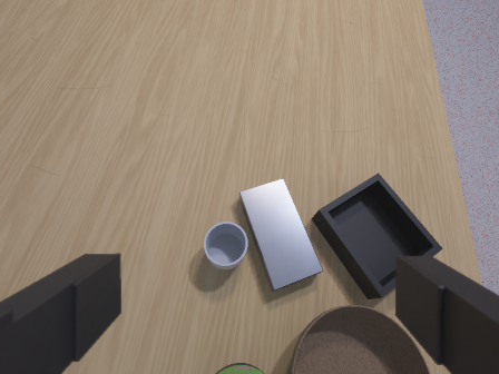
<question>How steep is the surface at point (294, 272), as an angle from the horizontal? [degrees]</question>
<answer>0</answer>
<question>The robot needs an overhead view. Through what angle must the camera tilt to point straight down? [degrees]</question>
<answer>23</answer>
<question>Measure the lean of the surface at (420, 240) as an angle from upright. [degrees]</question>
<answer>1</answer>
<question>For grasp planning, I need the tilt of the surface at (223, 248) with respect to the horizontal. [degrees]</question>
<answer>0</answer>
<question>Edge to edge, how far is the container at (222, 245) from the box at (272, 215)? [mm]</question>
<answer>11</answer>
